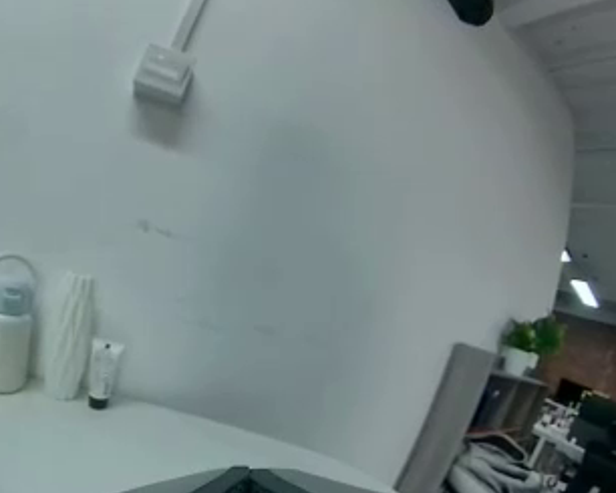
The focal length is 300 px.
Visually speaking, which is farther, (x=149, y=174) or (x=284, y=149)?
(x=284, y=149)

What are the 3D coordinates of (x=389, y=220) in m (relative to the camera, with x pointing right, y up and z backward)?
(0.200, 0.067, -0.773)

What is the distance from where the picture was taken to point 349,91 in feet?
2.324

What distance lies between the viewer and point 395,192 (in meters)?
0.782

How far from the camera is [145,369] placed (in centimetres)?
47.2

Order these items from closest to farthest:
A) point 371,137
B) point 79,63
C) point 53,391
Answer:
point 53,391
point 79,63
point 371,137

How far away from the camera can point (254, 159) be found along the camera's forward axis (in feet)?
1.930

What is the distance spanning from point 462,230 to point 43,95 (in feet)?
3.518

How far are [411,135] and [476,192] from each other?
1.095 ft

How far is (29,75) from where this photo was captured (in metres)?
0.375

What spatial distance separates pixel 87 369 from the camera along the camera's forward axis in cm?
37.4

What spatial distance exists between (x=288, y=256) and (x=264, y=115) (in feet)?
0.933

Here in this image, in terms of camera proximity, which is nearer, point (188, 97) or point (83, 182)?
point (83, 182)

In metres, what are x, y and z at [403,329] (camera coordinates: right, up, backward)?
(0.266, -0.216, -0.814)

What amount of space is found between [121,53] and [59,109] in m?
0.150

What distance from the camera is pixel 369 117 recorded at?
2.421 ft

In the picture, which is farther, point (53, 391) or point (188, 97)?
point (188, 97)

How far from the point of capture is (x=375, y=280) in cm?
75.2

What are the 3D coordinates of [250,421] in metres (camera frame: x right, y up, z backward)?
(-0.116, -0.381, -0.582)

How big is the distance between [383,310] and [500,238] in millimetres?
628

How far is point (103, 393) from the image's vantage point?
368mm

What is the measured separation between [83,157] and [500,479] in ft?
4.547

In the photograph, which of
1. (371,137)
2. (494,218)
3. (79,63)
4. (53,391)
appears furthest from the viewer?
(494,218)
